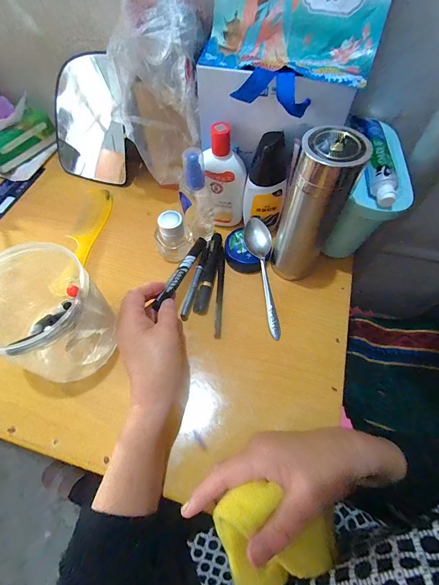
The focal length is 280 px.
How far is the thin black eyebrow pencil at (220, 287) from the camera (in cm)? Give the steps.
Edges: (222, 246), (217, 339)
True size across the line of sight: about 13.0 cm
Size in the image = sqrt((222 - 217)^2 + (339 - 246)^2) = 93 px
Distance from the camera = focal length * true size / size in the image = 280 * 13.0 / 93 = 39.1 cm
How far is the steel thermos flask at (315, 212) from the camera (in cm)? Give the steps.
Edges: (350, 128), (275, 273)
True size across the line of sight: about 19.5 cm
Size in the image = sqrt((350 - 275)^2 + (273 - 128)^2) = 163 px
Distance from the camera = focal length * true size / size in the image = 280 * 19.5 / 163 = 33.5 cm
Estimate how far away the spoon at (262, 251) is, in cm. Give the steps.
Edges: (248, 221), (280, 337)
True size across the line of sight: about 16.4 cm
Size in the image = sqrt((280 - 248)^2 + (337 - 221)^2) = 120 px
Distance from the camera = focal length * true size / size in the image = 280 * 16.4 / 120 = 38.3 cm
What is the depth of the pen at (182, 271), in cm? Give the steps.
Edges: (205, 240), (153, 311)
True size across the line of sight: about 11.9 cm
Size in the image = sqrt((205 - 153)^2 + (311 - 240)^2) = 88 px
Distance from the camera = focal length * true size / size in the image = 280 * 11.9 / 88 = 37.9 cm
